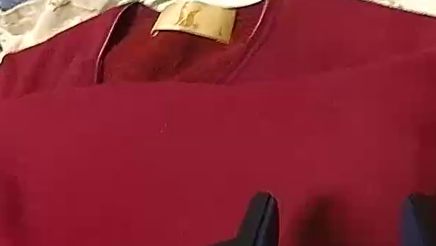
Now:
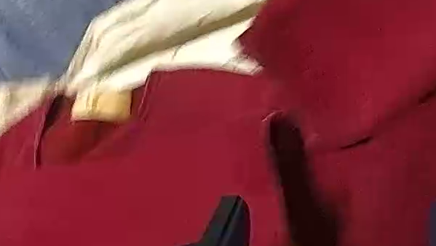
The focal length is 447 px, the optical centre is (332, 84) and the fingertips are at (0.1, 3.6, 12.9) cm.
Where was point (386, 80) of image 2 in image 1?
out of view
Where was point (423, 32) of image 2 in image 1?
out of view
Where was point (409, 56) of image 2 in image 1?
out of view
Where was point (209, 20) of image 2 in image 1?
out of view
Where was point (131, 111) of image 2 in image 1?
[233, 34]
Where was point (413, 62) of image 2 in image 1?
out of view
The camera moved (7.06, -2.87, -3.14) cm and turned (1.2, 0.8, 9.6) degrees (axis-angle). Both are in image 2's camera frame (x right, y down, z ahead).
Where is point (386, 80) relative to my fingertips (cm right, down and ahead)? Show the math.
Same point in image 1: out of view, so can't triangulate
Depth ≈ 18.9 cm
Right of the camera = (x - centre x) × depth / focal length = (386 - 332) × 18.9 / 447 = 2.3 cm
Down from the camera = (y - centre y) × depth / focal length = (80 - 84) × 18.9 / 447 = -0.2 cm
From the fingertips = (right, down, depth) - fingertips = (2.3, -0.2, 18.9) - (0.1, 3.6, 12.9) = (2.2, -3.8, 6.0) cm
Between the fingers? no
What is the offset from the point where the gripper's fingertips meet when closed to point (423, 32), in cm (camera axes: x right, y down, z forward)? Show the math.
Same point in image 1: out of view, so can't triangulate
Depth ≈ 19.3 cm
Right of the camera = (x - centre x) × depth / focal length = (423 - 332) × 19.3 / 447 = 3.9 cm
Down from the camera = (y - centre y) × depth / focal length = (32 - 84) × 19.3 / 447 = -2.2 cm
From the fingertips = (right, down, depth) - fingertips = (3.9, -2.2, 19.3) - (0.1, 3.6, 12.9) = (3.8, -5.8, 6.4) cm
Between the fingers? no
